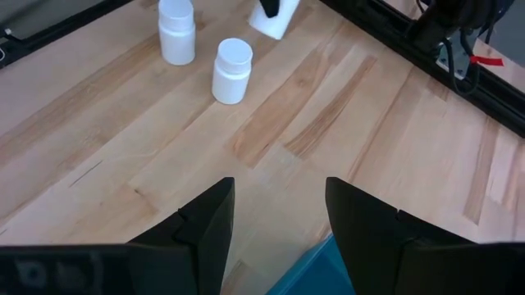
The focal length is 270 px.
Q1. Would a 17 cm advance of the TCP along its approach vector fall short of the bottle at (275,20)?
A1. yes

